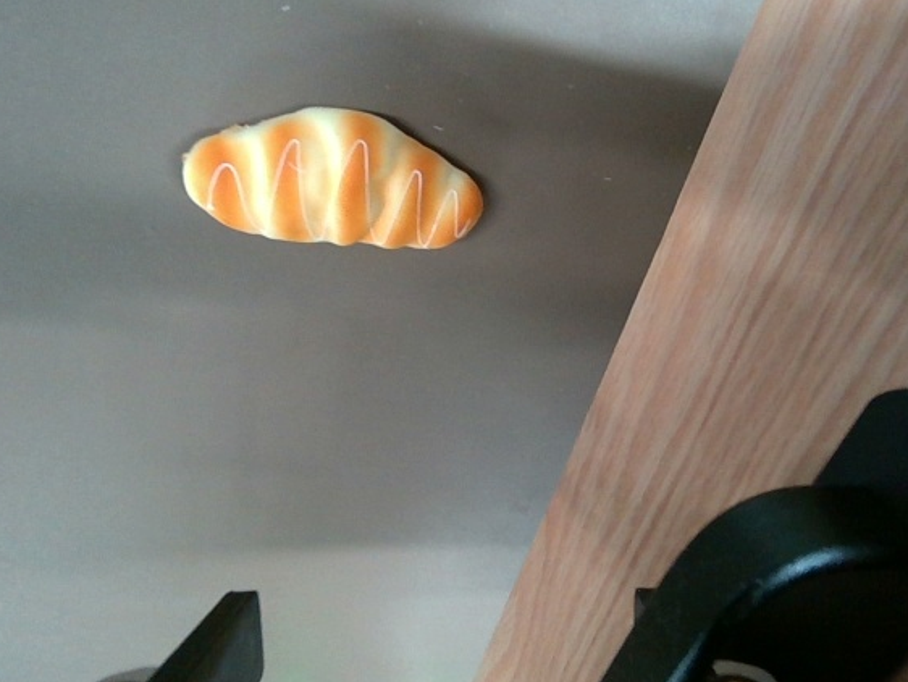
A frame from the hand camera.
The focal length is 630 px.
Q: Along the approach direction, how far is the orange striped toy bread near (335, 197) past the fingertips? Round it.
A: The orange striped toy bread near (335, 197): 13 centimeters.
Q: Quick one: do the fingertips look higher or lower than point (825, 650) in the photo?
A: The fingertips are higher in the photo.
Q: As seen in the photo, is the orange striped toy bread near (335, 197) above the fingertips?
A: Yes.
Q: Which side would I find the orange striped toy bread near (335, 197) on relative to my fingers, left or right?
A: Looks like left.
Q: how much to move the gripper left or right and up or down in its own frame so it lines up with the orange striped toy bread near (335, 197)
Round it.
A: Move 5 centimeters left and 11 centimeters up.
